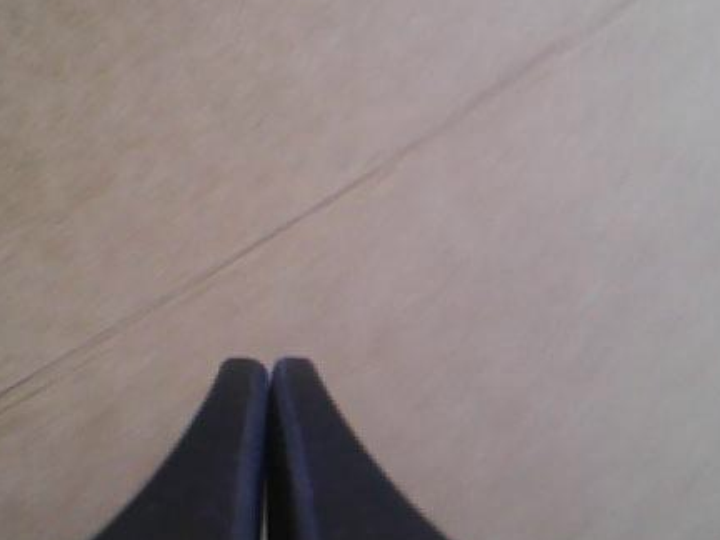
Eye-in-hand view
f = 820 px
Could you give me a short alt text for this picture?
A dark two-fingered gripper in front of a plain pinkish-beige surface with a thin diagonal line across it.
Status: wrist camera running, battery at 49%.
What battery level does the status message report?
49%
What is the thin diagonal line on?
The pale beige surface
how far is the point near (225, 89) in front of gripper along the direction its pointing
No need to be exact.
About 19 centimetres
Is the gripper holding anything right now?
No, nothing can be seen held in the gripper.
Figure out whether the point near (225, 89) lies left or right of the hand.
Left
